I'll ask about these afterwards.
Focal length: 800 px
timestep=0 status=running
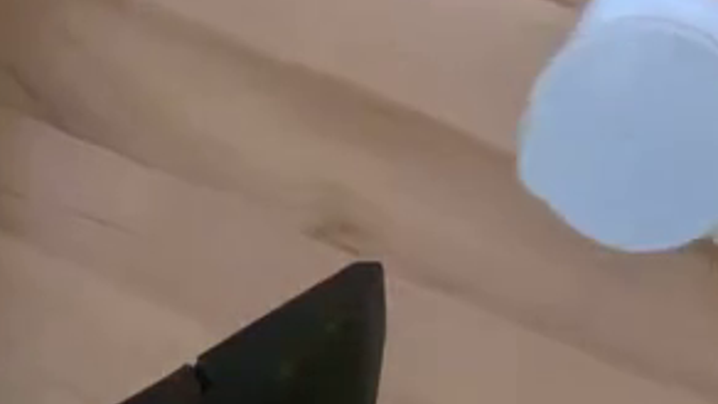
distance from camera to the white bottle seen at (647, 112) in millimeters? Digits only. 123
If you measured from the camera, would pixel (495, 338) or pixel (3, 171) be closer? pixel (495, 338)
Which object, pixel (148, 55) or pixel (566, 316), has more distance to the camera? pixel (148, 55)
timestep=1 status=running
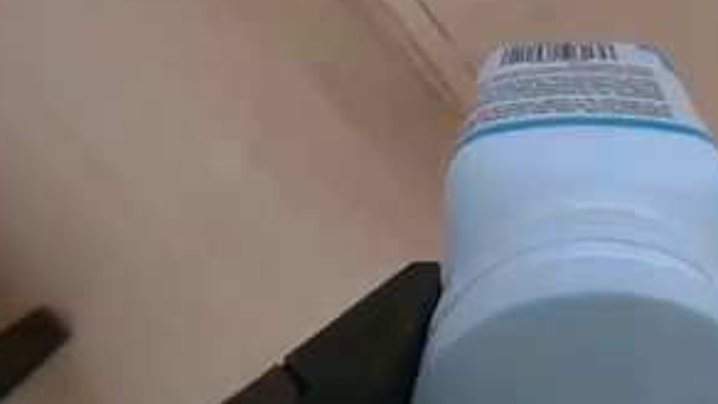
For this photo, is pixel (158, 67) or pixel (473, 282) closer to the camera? pixel (473, 282)
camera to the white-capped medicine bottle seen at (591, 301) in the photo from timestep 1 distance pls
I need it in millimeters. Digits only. 72
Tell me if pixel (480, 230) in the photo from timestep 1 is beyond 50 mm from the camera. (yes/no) yes
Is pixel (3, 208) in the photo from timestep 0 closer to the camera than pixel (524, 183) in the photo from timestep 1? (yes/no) no
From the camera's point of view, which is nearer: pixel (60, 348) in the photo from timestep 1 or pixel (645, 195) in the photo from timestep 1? pixel (645, 195) in the photo from timestep 1
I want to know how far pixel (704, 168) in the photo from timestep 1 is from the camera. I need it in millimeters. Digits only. 89
